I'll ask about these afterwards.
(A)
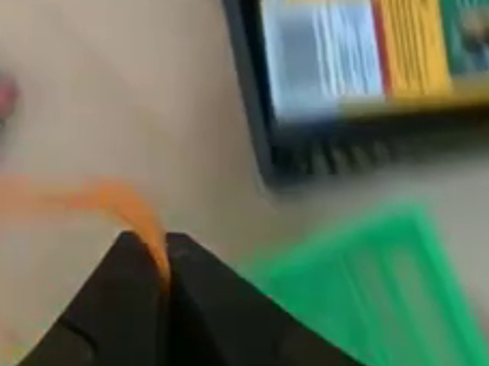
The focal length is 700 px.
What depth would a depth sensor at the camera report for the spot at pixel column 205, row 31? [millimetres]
The scene depth at the spot at pixel column 205, row 31 is 271 millimeters.
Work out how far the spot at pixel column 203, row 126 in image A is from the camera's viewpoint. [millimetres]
Looking through the camera, the spot at pixel column 203, row 126 in image A is about 271 millimeters away.
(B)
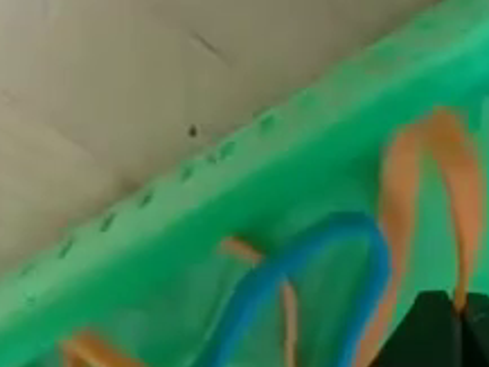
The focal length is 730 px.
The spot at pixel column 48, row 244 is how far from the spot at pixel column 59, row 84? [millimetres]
The Euclidean distance from the spot at pixel column 59, row 84 to the spot at pixel column 48, row 244 measures 28 millimeters.
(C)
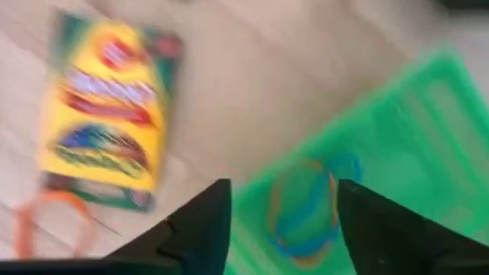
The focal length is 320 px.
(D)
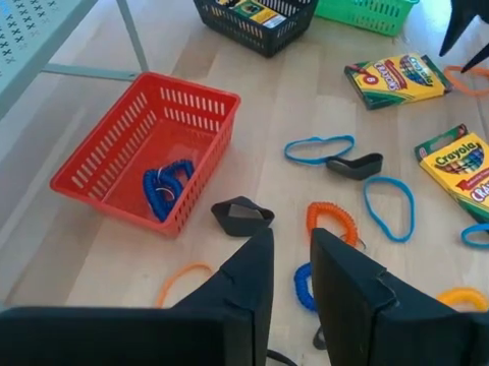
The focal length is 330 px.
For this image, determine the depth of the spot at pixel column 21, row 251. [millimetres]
The distance between the lens and the spot at pixel column 21, row 251 is 310 millimeters.
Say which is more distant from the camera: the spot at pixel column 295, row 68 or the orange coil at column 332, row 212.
In this photo, of the spot at pixel column 295, row 68 and the orange coil at column 332, row 212, the more distant one is the spot at pixel column 295, row 68.
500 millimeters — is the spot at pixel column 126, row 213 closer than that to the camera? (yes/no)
yes
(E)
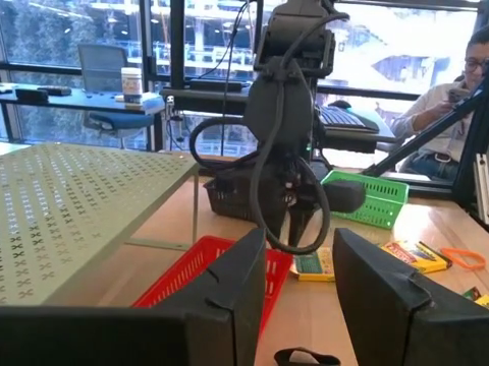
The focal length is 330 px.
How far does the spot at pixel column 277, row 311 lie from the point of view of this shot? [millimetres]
From the viewpoint of this photo, the spot at pixel column 277, row 311 is 365 millimeters away.
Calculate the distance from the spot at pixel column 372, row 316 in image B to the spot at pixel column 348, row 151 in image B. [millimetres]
The distance from the spot at pixel column 372, row 316 in image B to the spot at pixel column 348, row 151 in image B is 75 millimeters.
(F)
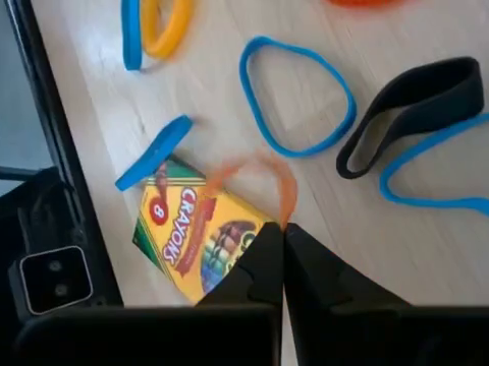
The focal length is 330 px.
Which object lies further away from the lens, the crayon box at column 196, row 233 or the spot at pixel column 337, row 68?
Depth comparison of the crayon box at column 196, row 233 and the spot at pixel column 337, row 68: the farther is the crayon box at column 196, row 233.
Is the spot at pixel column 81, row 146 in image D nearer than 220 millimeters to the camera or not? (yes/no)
no
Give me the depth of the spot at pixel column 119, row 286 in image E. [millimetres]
The spot at pixel column 119, row 286 in image E has a depth from the camera of 400 millimeters.
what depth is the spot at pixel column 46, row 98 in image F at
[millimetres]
In camera coordinates, the spot at pixel column 46, row 98 in image F has a depth of 305 millimeters.
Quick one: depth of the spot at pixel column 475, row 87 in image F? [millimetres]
From the lens, the spot at pixel column 475, row 87 in image F is about 105 millimeters away.
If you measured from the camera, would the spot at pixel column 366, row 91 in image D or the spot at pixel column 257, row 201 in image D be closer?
Looking at the spot at pixel column 366, row 91 in image D and the spot at pixel column 257, row 201 in image D, what sits nearer the lens is the spot at pixel column 257, row 201 in image D.
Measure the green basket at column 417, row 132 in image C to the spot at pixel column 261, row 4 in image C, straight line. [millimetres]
A string stretched from the green basket at column 417, row 132 in image C to the spot at pixel column 261, row 4 in image C would measure 126 millimeters.
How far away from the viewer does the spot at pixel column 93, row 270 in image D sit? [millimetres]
Measured from the camera, the spot at pixel column 93, row 270 in image D is 295 millimeters away.
